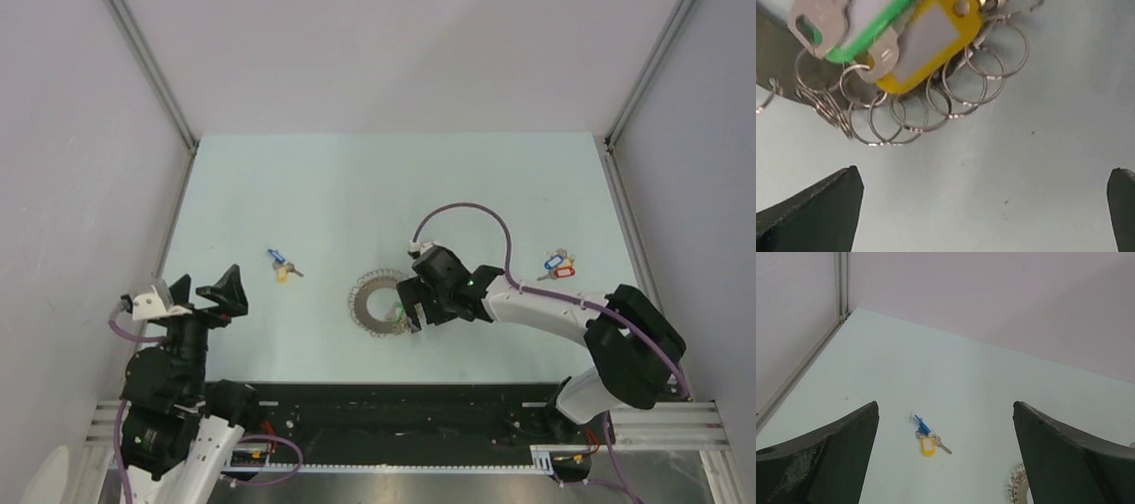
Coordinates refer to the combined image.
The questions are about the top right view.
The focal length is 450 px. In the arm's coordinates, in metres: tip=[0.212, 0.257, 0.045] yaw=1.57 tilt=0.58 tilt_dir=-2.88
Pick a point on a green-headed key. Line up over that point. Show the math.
Green-headed key: at (862, 4)
Where the gripper would land: (999, 144)
Offset right in the picture ≈ -0.048 m
Offset up in the picture ≈ 0.054 m
Picture right, in the arm's axes = (cos(yaw), sin(yaw)) = (cos(1.57), sin(1.57)) = (0.001, 1.000)
Picture up, in the arm's axes = (-sin(yaw), cos(yaw)) = (-1.000, 0.001)
Move = offset right * picture right + offset up * picture up = -0.048 * (0.001, 1.000) + 0.054 * (-1.000, 0.001) = (-0.054, -0.048) m
New position = tip + move = (0.212, 0.257) + (-0.054, -0.048) = (0.158, 0.209) m
Distance to move = sqrt((-0.054)^2 + (-0.048)^2) = 0.072 m
Lined up already (within 0.02 m)? 0.072 >= 0.02, so no
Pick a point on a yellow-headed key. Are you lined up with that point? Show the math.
Yellow-headed key: at (930, 38)
Where the gripper would land: (999, 144)
Offset right in the picture ≈ -0.022 m
Offset up in the picture ≈ 0.043 m
Picture right, in the arm's axes = (cos(yaw), sin(yaw)) = (cos(1.57), sin(1.57)) = (0.001, 1.000)
Picture up, in the arm's axes = (-sin(yaw), cos(yaw)) = (-1.000, 0.001)
Move = offset right * picture right + offset up * picture up = -0.022 * (0.001, 1.000) + 0.043 * (-1.000, 0.001) = (-0.043, -0.022) m
New position = tip + move = (0.212, 0.257) + (-0.043, -0.022) = (0.169, 0.235) m
Distance to move = sqrt((-0.043)^2 + (-0.022)^2) = 0.048 m
Lined up (within 0.02 m)? 0.048 >= 0.02, so no
